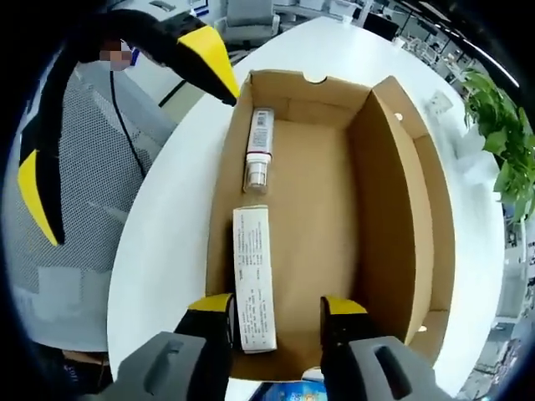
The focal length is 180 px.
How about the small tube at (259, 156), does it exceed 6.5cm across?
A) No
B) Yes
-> A
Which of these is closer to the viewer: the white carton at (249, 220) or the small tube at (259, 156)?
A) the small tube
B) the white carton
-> B
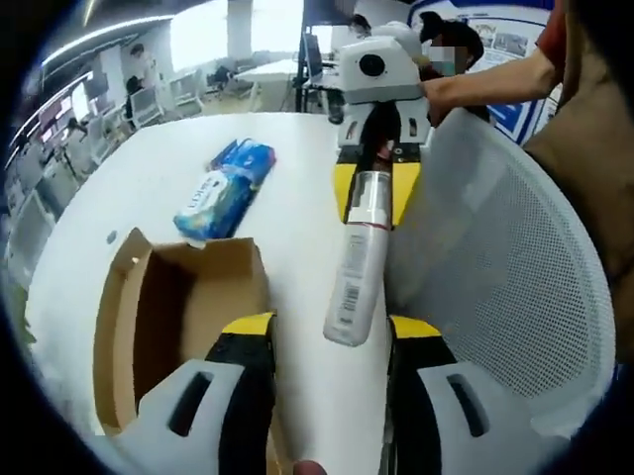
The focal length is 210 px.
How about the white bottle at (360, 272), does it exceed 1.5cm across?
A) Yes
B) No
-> A
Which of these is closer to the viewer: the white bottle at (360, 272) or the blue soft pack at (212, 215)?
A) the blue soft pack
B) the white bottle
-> B
